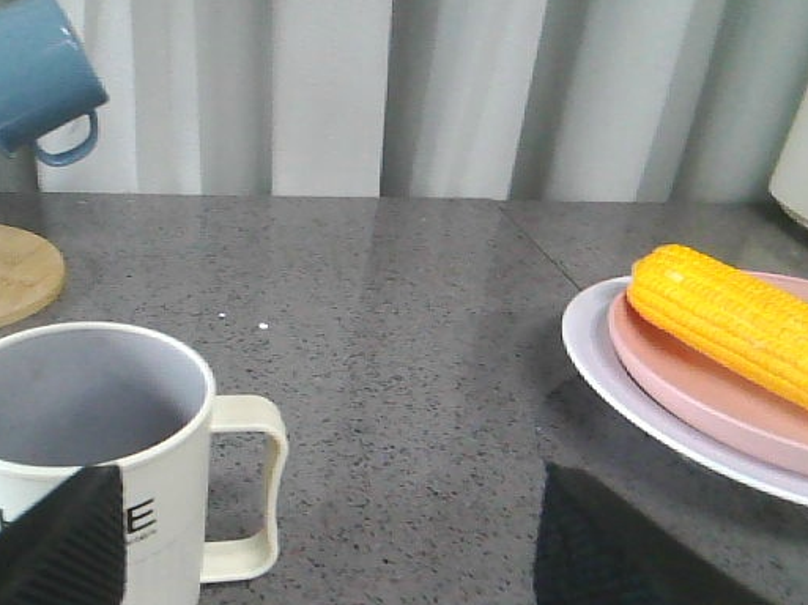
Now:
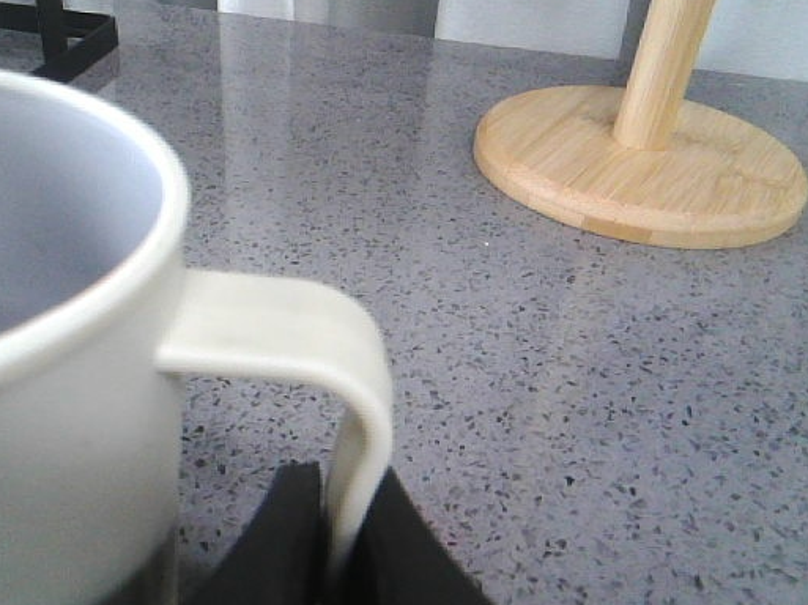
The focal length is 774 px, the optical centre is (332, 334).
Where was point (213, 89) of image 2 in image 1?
out of view
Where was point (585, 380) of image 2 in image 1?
out of view
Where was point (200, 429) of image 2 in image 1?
out of view
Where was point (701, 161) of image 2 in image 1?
out of view
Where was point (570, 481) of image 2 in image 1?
out of view
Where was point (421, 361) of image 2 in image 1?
out of view
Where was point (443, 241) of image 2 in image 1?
out of view
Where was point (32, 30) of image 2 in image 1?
out of view
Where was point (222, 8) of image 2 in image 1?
out of view
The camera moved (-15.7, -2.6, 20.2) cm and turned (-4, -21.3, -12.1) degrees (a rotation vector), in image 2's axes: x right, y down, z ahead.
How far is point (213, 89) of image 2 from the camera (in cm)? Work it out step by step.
Same point in image 1: out of view, so can't triangulate
Depth by eye ≈ 37.2 cm
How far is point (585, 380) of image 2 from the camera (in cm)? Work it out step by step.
Same point in image 1: out of view, so can't triangulate
Depth by eye ≈ 21.6 cm
